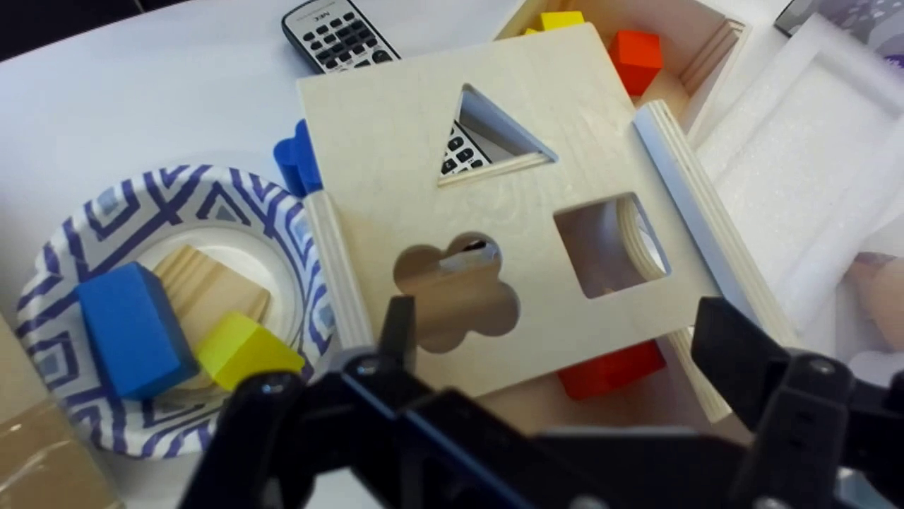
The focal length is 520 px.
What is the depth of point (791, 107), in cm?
36.6
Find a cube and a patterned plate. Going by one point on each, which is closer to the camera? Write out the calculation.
Cube: at (637, 61), depth ~ 32.3 cm
Patterned plate: at (105, 220), depth ~ 27.6 cm
Depths: 27.6 < 32.3
Closer to the camera: patterned plate
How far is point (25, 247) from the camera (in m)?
0.29
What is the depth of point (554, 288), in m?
0.18
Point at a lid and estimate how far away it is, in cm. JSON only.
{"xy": [375, 134], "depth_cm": 18.9}
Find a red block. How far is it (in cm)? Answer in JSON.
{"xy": [611, 369], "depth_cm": 23.5}
